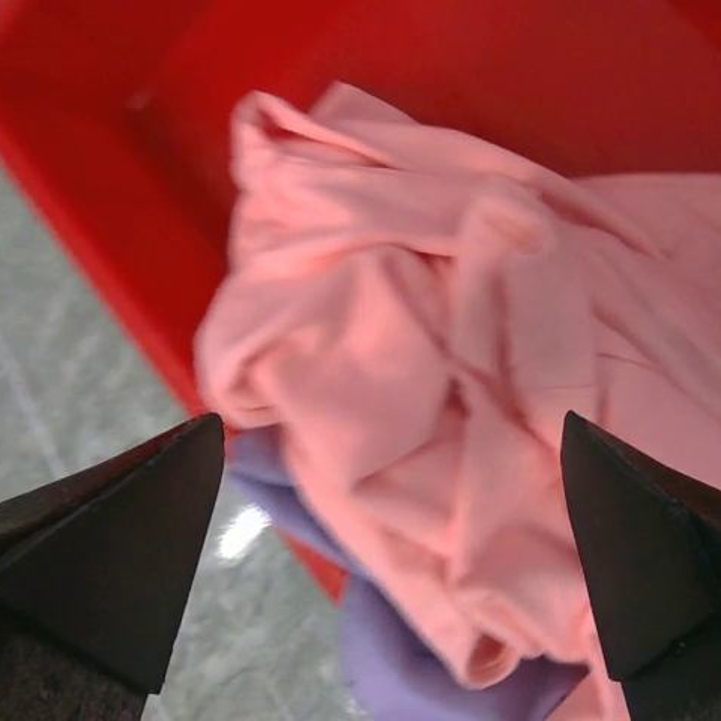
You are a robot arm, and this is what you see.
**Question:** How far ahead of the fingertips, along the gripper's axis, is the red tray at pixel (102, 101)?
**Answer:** 0.198 m ahead.

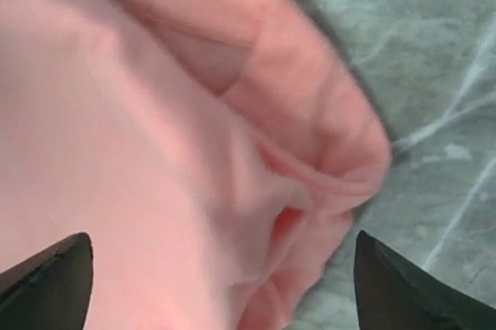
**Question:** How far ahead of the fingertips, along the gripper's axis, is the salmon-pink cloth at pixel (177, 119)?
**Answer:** 0.053 m ahead.

